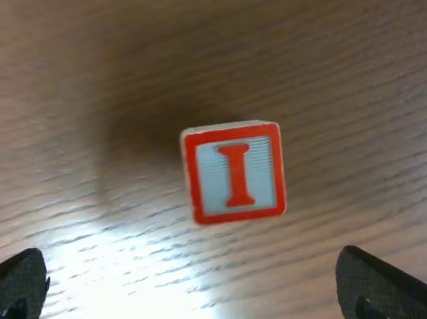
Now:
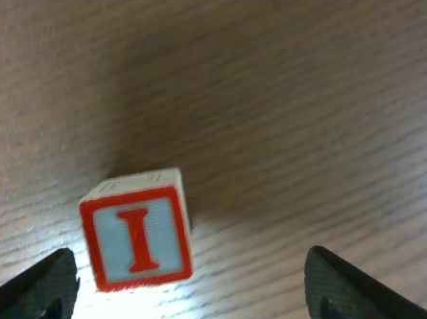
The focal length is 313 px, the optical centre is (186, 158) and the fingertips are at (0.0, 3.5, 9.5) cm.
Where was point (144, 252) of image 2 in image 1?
[242, 187]
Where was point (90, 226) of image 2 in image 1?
[192, 160]
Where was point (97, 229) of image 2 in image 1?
[198, 163]
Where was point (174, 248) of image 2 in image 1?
[270, 185]
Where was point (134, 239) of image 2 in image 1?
[233, 174]
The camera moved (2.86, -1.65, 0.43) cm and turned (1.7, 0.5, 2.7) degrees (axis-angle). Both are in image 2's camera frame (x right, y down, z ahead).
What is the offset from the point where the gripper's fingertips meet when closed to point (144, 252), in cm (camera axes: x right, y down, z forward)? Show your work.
Match in image 1: (242, 187)
Lens distortion: small
Corrected for the turn = (242, 187) rotated by (-1.7, -0.5, -2.7) degrees = (241, 194)
Shift in x = 241 - 144 = 97 px
Pixels from centre = 241 - 186 = 55 px
Depth = (focal length · move right - pixels from centre · move ahead) / shift = (313 · 2.86 - 55 · 0.43) / 97 = (895.18 - 23.65) / 97 = 871.53 / 97 = 9.0 cm
Right of the camera = (x - centre x) · depth / focal length = (144 - 186) · 9.0 / 313 = -1.2 cm
Down from the camera = (y - centre y) · depth / focal length = (252 - 158) · 9.0 / 313 = 2.7 cm
Offset = (right, down, depth) - fingertips = (-1.2, 2.7, 9.0) - (0.0, 3.5, 9.5) = (-1.2, -0.8, -0.5) cm
If I closed now, would that point be between the fingertips? yes
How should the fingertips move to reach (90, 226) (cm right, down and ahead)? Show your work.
Match in image 1: (192, 160)
Lens distortion: small
Corrected for the turn = (192, 160) rotated by (-1.7, -0.5, -2.7) degrees = (190, 169)
Shift in x = 190 - 90 = 100 px
Pixels from centre = 190 - 186 = 4 px
Depth = (focal length · move right - pixels from centre · move ahead) / shift = (313 · 2.86 - 4 · 0.43) / 100 = (895.18 - 1.72) / 100 = 893.46 / 100 = 8.9 cm
Right of the camera = (x - centre x) · depth / focal length = (90 - 186) · 8.9 / 313 = -2.7 cm
Down from the camera = (y - centre y) · depth / focal length = (226 - 158) · 8.9 / 313 = 1.9 cm
Offset = (right, down, depth) - fingertips = (-2.7, 1.9, 8.9) - (0.0, 3.5, 9.5) = (-2.7, -1.6, -0.6) cm
If I closed now, would that point be between the fingertips? maybe
